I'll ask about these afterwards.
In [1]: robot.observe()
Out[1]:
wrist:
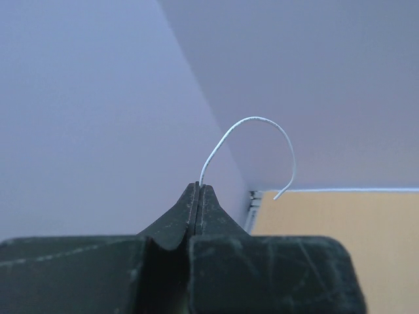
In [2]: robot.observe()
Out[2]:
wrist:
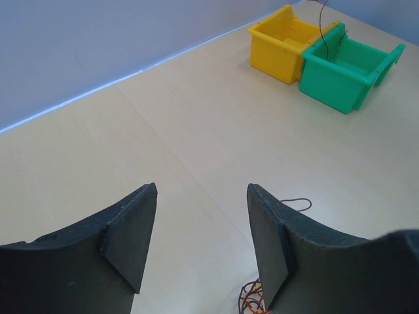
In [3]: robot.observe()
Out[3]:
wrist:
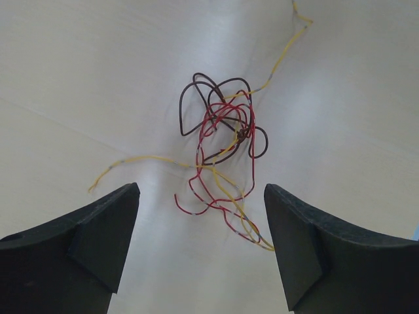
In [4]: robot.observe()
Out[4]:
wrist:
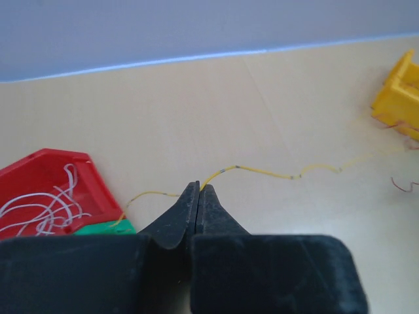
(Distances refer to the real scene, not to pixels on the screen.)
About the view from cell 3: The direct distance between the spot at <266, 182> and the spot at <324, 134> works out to 0.070 m.
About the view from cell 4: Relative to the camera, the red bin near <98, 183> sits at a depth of 0.340 m.
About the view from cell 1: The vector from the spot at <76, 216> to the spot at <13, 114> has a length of 0.141 m.
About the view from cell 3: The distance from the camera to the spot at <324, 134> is 0.234 m.
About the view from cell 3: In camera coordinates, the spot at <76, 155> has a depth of 0.228 m.
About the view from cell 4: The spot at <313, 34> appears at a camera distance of 0.581 m.
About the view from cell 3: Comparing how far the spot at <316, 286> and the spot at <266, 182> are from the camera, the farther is the spot at <266, 182>.
